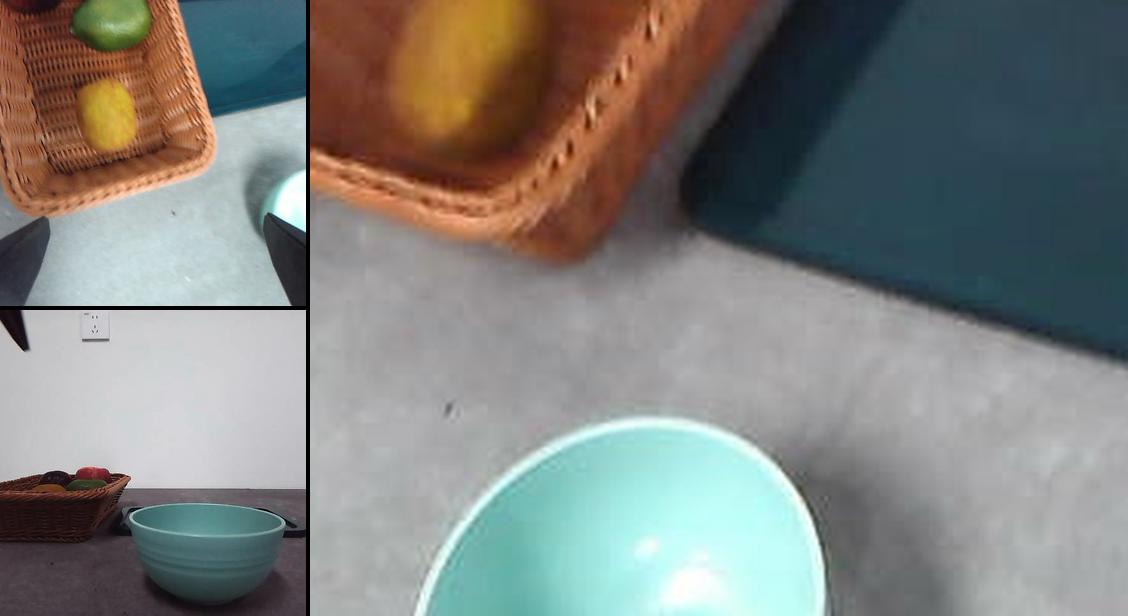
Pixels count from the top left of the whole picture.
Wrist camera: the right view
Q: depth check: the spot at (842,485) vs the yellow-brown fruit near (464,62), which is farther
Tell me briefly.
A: the yellow-brown fruit near (464,62)
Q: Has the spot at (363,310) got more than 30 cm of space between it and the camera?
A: yep
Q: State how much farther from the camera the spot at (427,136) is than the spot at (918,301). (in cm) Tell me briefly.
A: By about 6.9 cm.
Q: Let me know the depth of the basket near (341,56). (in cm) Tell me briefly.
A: Close to 58.3 cm.
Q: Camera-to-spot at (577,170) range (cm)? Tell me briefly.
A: Somewhere near 45.8 cm.
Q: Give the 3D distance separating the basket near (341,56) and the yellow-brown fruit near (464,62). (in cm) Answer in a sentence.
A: They're about 9.2 cm apart.
